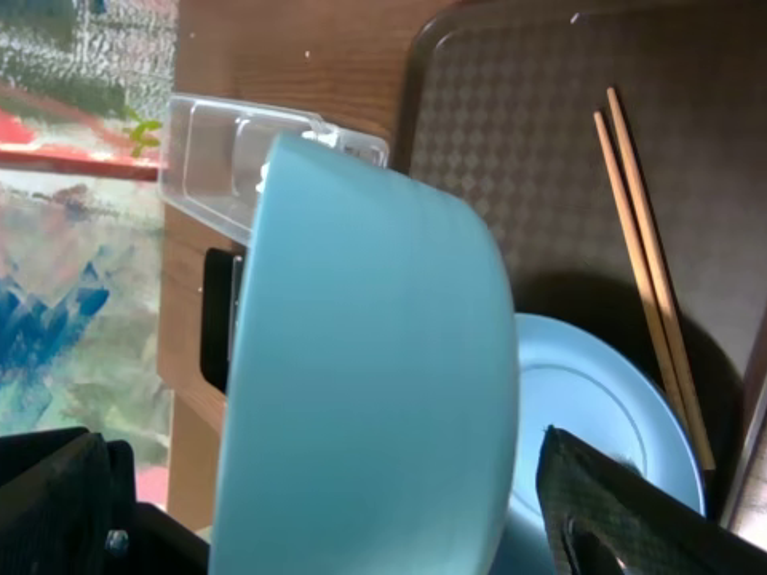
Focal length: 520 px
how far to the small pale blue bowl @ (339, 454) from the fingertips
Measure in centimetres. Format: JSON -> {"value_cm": 1.9}
